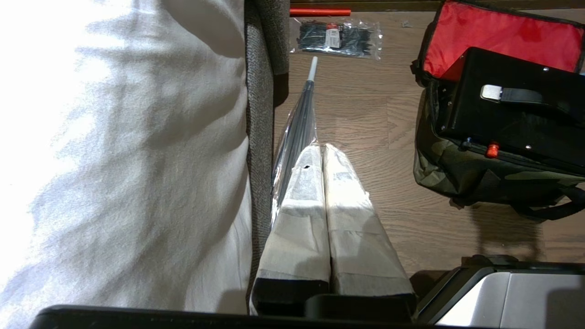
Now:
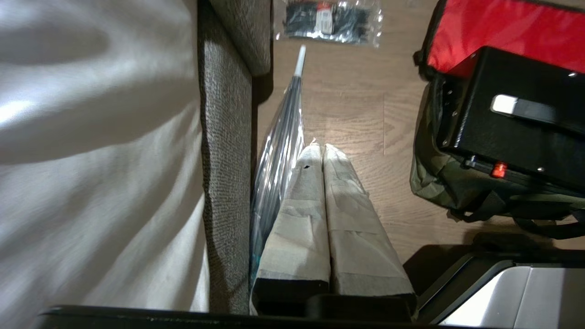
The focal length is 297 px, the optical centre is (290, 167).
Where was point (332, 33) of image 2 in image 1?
[339, 47]
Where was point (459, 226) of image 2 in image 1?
[461, 214]
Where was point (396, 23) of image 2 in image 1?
[394, 40]
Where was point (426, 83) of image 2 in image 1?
[423, 88]
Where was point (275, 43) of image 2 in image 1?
[290, 55]
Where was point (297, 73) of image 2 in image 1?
[310, 78]
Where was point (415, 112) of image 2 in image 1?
[415, 112]
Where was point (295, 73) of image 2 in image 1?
[308, 79]
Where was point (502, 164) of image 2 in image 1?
[494, 144]
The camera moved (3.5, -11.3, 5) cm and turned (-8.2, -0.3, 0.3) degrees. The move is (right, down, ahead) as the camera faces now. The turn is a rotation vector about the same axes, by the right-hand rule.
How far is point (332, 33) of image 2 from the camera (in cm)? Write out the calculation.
Same point in image 1: (339, 47)
Lens distortion: small
With the camera's turn undone = (339, 47) rotated by (8.2, 0.3, -0.3) degrees = (343, -6)
Shift in y = -6 − 33 = -39 px
Pixels from centre = -6 − 167 = -173 px
Depth = (focal length × move down − pixels from centre × move ahead) / shift = (297 × (-11.3) − (-173) × 5) / (-39) = (-3356.1 − (-865)) / (-39) = -2491.1 / (-39) = 63.9 cm
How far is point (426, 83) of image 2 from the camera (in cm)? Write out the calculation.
Same point in image 1: (423, 88)
Lens distortion: small
With the camera's turn undone = (423, 88) rotated by (8.2, 0.3, -0.3) degrees = (431, 39)
Shift in y = 39 − 83 = -44 px
Pixels from centre = 39 − 167 = -128 px
Depth = (focal length × move down − pixels from centre × move ahead) / shift = (297 × (-11.3) − (-128) × 5) / (-44) = (-3356.1 − (-640)) / (-44) = -2716.1 / (-44) = 61.7 cm
